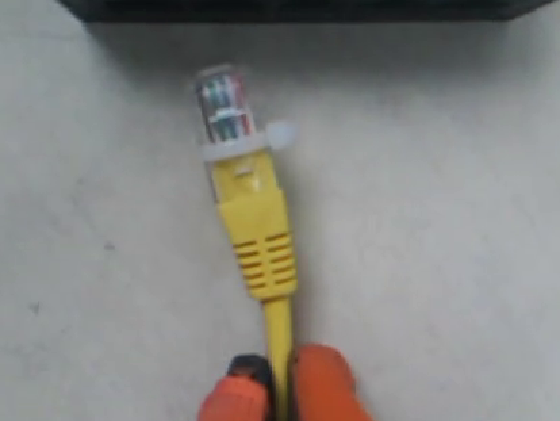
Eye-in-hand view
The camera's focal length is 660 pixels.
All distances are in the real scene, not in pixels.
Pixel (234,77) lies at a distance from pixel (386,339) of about 5.9 cm.
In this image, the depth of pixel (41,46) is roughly 12.1 cm.
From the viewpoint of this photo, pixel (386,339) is 13.2 cm away.
